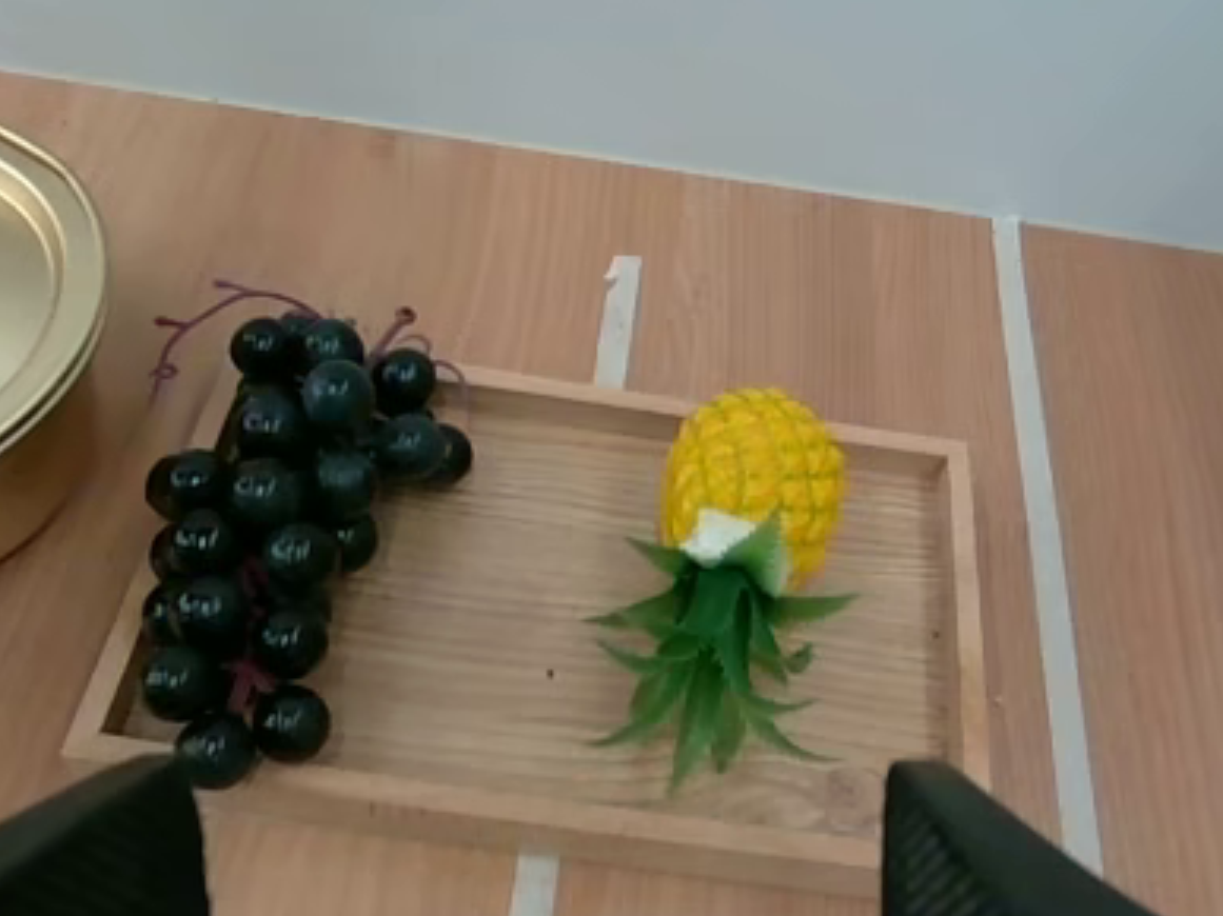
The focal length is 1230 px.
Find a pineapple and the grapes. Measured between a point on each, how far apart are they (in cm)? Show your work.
Pineapple: at (753, 475), depth ≈ 36.1 cm
Grapes: at (279, 538), depth ≈ 33.7 cm
Offset across the image ≈ 13.3 cm
Depth offset = 36.1 - 33.7 = 2.4 cm
Straight-line distance = sqrt(offset across the image^2 + depth offset^2) = sqrt(13.3^2 + 2.4^2) = 13.5 cm
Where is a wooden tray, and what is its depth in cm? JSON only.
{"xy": [481, 693], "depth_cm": 37.1}
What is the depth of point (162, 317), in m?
0.46
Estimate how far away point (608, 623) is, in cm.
36.3
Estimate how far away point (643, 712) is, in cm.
33.6
